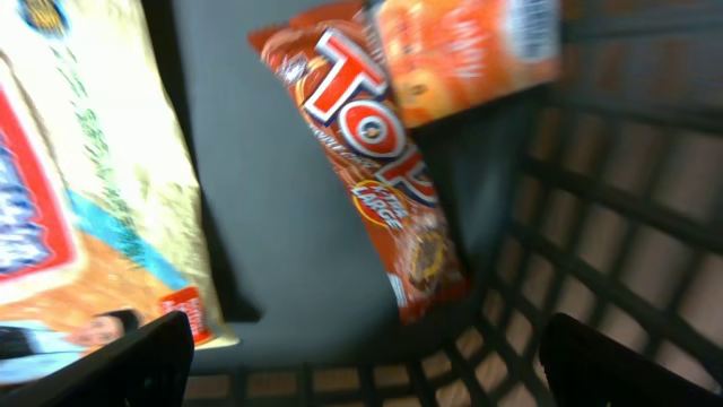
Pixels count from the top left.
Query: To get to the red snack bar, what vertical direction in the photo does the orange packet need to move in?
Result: Down
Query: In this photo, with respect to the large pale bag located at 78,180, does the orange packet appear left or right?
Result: Right
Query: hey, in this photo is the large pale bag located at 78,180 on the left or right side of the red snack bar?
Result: Left
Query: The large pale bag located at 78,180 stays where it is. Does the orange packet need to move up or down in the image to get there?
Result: Down
